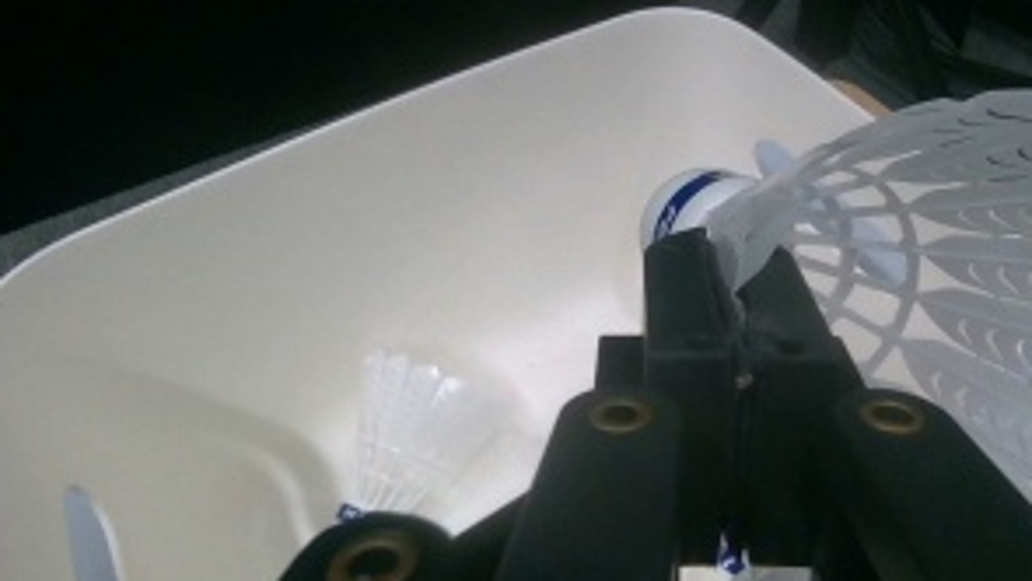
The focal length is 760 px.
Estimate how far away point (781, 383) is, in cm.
7.8
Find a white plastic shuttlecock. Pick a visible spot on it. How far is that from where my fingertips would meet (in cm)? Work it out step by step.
Where the fingertips would meet: at (695, 299), depth ≈ 11.2 cm
White plastic shuttlecock: at (428, 421), depth ≈ 28.8 cm
Ahead = object depth - fingertip depth = 28.8 - 11.2 = 17.6 cm
Right of the fingertips ≈ -8.7 cm
Down from the fingertips ≈ 5.7 cm
Distance = √(ahead² + right² + down²) = √(17.6² + (-8.7)² + 5.7²) = 20.4 cm
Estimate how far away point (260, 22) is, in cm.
111.7
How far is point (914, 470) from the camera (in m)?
0.063
